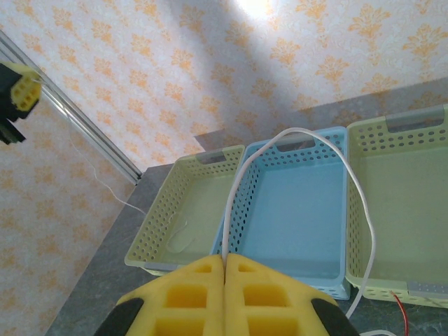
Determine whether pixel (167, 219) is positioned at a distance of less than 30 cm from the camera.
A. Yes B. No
B

